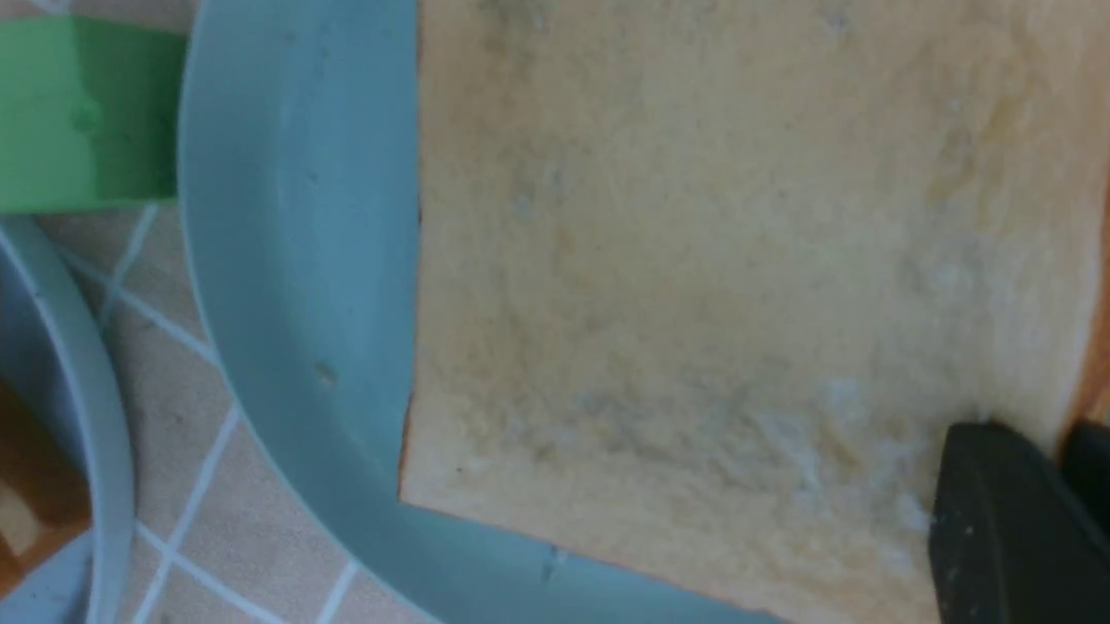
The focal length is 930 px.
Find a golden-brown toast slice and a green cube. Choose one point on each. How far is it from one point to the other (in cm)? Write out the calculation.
Golden-brown toast slice: at (743, 222), depth ≈ 11.7 cm
Green cube: at (81, 112), depth ≈ 18.0 cm
Difference across the image ≈ 12.4 cm
Depth difference = 18.0 - 11.7 = 6.3 cm
Straight-line distance = √(difference across the image² + depth difference²) = √(12.4² + 6.3²) = 13.9 cm
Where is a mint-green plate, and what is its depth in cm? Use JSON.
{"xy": [300, 222], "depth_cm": 19.9}
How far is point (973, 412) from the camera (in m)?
0.107
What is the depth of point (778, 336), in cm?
11.7
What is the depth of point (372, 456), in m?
0.198
